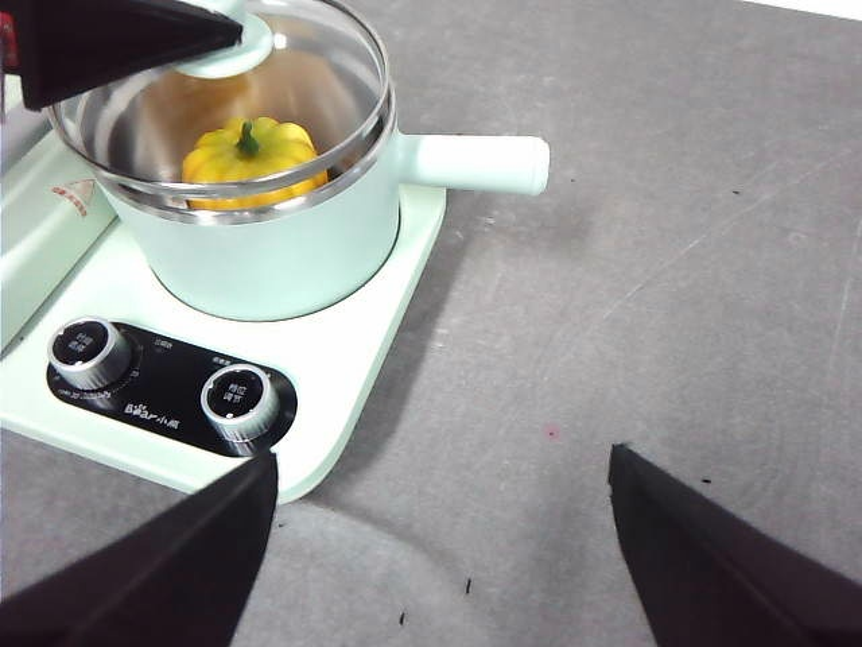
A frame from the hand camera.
L/R offset to the pumpkin at (255, 151) from the tips?
a: left: 10.4 cm
b: right: 10.4 cm
a: left: 10.4 cm
How far is the pumpkin at (255, 151) in front of your fingers, counting only the gripper's forward direction?
a: 12.6 cm
b: 24.5 cm
b: 24.5 cm
Vertically, in the tool's frame, how far is it from the tool tip's line to the pumpkin at (255, 151)?
a: up: 3.8 cm
b: down: 3.8 cm
a: up: 3.8 cm
